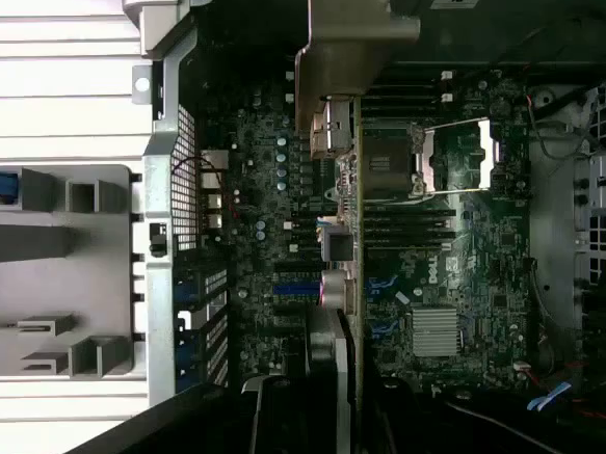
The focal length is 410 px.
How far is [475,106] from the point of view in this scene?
38.5cm

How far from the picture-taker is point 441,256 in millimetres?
385

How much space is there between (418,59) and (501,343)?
0.908ft

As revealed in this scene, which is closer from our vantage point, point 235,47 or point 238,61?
point 235,47

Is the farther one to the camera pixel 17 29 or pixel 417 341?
pixel 17 29

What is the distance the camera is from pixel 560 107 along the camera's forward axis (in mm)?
399

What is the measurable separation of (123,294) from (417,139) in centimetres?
32.1

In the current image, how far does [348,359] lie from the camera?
12.2cm

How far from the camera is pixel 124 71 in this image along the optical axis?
1.341ft

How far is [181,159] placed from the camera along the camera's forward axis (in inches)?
12.20

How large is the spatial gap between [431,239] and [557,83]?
0.674ft

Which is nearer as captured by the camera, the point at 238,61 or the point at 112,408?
the point at 238,61

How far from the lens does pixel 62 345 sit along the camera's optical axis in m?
0.399

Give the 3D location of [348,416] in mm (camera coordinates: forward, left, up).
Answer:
(114, -13, -53)

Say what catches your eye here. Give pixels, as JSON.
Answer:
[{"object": "gpu", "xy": [340, 337]}]

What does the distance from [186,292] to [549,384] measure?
0.343 meters

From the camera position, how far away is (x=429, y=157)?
0.374 metres

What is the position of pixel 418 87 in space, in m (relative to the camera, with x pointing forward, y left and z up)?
(0.383, -0.108, 0.130)
